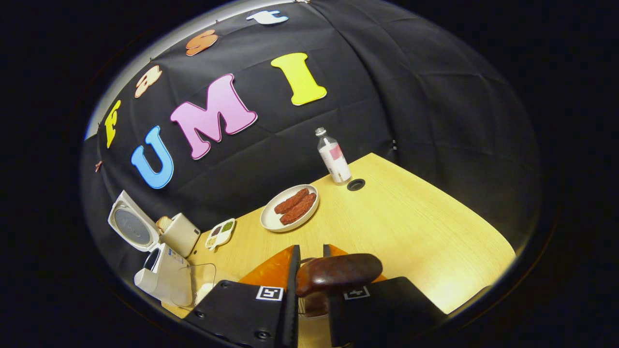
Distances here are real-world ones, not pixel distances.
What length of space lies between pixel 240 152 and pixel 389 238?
0.618m

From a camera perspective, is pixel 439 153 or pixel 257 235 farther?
pixel 439 153

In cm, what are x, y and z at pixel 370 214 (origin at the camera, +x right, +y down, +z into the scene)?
(13.1, 9.2, 31.6)

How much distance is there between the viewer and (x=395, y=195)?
1.071ft

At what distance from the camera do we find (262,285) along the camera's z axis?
0.072m

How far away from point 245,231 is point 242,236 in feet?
0.086

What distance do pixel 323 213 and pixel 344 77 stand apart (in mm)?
676

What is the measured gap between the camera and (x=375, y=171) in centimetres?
45.5

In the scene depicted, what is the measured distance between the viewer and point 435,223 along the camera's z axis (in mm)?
203

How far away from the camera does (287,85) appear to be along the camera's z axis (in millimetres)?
541

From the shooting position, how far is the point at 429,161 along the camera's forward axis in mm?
602

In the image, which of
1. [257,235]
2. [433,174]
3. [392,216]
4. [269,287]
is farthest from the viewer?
[433,174]

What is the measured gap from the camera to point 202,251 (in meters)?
0.457

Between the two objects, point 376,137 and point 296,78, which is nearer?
point 296,78

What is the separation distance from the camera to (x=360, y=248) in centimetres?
24.9

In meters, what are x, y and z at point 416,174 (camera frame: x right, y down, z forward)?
(0.579, -0.019, 0.716)

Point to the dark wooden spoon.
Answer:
[338, 273]

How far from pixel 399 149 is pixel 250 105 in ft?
2.531
